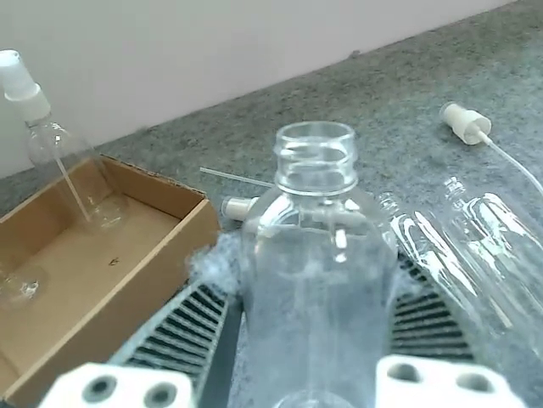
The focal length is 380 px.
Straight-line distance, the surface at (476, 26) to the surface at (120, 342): 48 cm.
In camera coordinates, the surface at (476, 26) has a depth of 44 cm.
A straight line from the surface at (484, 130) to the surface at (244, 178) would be 19 cm long.
